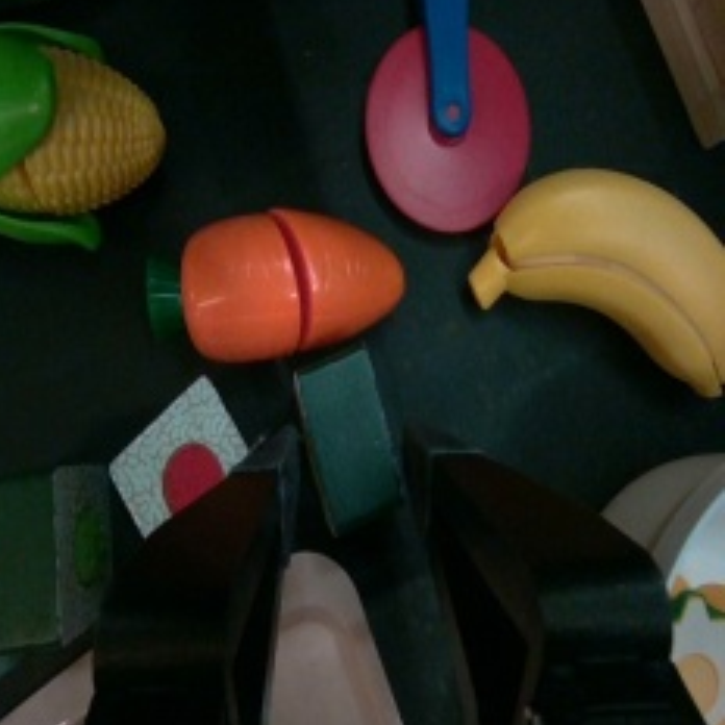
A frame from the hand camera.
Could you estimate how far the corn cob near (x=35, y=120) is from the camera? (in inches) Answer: 5.2 in.
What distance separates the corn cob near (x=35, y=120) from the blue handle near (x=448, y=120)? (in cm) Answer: 12.1 cm.
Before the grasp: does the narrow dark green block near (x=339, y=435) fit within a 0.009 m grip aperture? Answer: No.
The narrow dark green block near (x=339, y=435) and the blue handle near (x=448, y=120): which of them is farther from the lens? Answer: The blue handle.
